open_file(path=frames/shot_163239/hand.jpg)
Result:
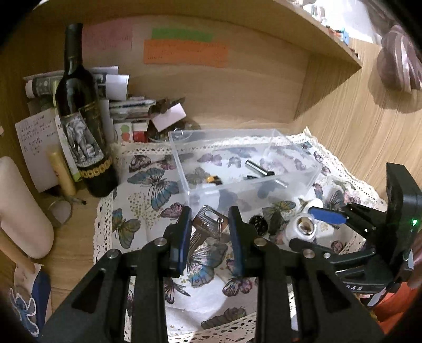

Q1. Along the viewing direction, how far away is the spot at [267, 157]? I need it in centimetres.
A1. Roughly 40.0 cm.

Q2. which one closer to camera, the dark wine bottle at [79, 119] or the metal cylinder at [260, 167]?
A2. the dark wine bottle

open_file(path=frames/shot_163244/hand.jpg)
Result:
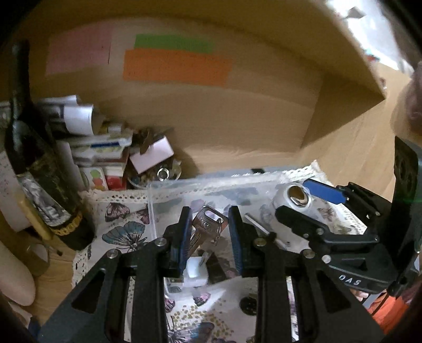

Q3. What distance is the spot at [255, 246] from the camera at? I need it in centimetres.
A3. Somewhere near 7.5 cm.

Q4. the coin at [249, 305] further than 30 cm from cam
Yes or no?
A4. no

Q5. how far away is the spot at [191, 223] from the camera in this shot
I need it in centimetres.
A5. 10.9 cm.

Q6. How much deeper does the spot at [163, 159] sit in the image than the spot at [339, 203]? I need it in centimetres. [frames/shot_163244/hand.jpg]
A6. Roughly 13.0 cm farther from the camera.

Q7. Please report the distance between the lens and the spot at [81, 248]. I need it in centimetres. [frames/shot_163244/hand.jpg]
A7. Estimated at 16.7 cm.

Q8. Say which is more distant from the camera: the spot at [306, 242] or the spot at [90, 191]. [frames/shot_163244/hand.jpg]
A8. the spot at [306, 242]

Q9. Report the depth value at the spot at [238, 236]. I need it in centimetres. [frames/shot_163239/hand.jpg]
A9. About 8.6 cm from the camera.

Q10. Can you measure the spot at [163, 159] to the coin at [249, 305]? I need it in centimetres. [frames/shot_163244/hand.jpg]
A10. Just about 26.5 cm.

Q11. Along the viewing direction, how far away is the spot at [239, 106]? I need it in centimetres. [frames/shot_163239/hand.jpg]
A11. Estimated at 45.2 cm.

